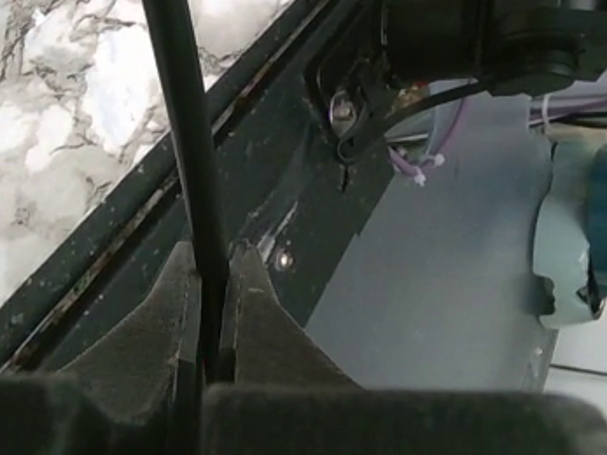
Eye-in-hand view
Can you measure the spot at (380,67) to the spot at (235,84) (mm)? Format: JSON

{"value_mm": 133}

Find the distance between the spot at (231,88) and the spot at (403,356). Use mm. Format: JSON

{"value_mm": 260}

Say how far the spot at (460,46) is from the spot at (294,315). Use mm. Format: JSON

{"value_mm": 186}

